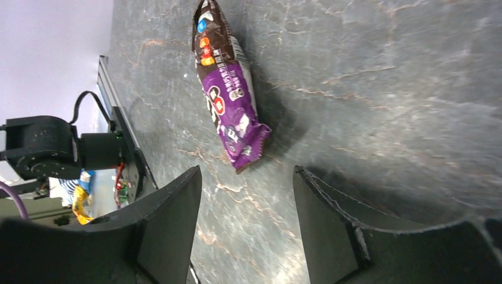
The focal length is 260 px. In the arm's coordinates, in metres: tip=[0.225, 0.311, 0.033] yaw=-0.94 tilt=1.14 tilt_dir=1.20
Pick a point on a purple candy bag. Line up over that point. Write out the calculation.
Purple candy bag: at (222, 65)
Going straight down, the gripper lands at: (278, 168)
Gap right in the image ≈ -0.022 m
Gap up in the image ≈ 0.066 m
Image right, in the arm's axes = (cos(yaw), sin(yaw)) = (cos(-0.94), sin(-0.94)) = (0.590, -0.808)
Image up, in the arm's axes = (-sin(yaw), cos(yaw)) = (0.808, 0.590)
Move = gap right * image right + gap up * image up = -0.022 * (0.590, -0.808) + 0.066 * (0.808, 0.590) = (0.040, 0.057) m
Goal = tip + move = (0.225, 0.311) + (0.040, 0.057) = (0.265, 0.368) m
Length of the move = sqrt(0.040^2 + 0.057^2) = 0.070 m
Lined up before the move (within 0.02 m)? 0.070 >= 0.02, so no
